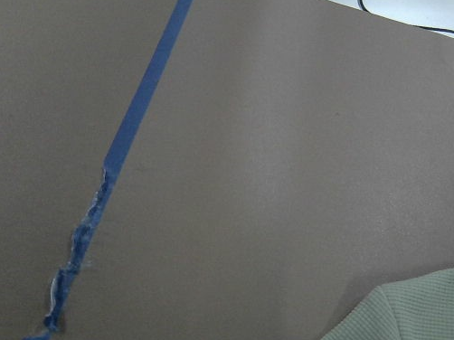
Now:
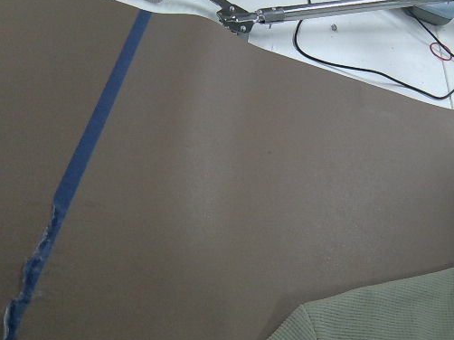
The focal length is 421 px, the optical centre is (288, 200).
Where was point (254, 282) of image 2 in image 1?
[323, 259]
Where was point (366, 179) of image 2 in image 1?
[451, 144]
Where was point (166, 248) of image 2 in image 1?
[224, 218]
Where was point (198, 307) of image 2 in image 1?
[260, 285]
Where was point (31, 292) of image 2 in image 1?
[79, 262]
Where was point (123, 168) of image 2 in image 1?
[177, 130]
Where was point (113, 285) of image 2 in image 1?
[167, 257]
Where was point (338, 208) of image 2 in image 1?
[418, 177]
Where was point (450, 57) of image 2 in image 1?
out of view
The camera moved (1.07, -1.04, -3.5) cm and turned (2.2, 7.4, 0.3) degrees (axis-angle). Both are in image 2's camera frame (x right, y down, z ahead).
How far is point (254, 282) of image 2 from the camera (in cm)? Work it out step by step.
Same point in image 1: (323, 259)
Lens distortion: small
With the camera's turn undone = (323, 259) rotated by (-2.2, -7.4, -0.3) degrees = (269, 275)
Shift in x = 269 − 254 = 15 px
Pixels from centre = 269 − 288 = -19 px
Depth = (focal length × move right − pixels from centre × move ahead) / shift = (421 × 1.07 − (-19) × (-3.5)) / 15 = (450.47 − 66.5) / 15 = 383.97 / 15 = 25.6 cm
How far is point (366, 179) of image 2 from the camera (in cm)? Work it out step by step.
Same point in image 1: (451, 144)
Lens distortion: small
With the camera's turn undone = (451, 144) rotated by (-2.2, -7.4, -0.3) degrees = (390, 162)
Shift in x = 390 − 366 = 24 px
Pixels from centre = 390 − 288 = 102 px
Depth = (focal length × move right − pixels from centre × move ahead) / shift = (421 × 1.07 − 102 × (-3.5)) / 24 = (450.47 − (-357)) / 24 = 807.47 / 24 = 33.6 cm
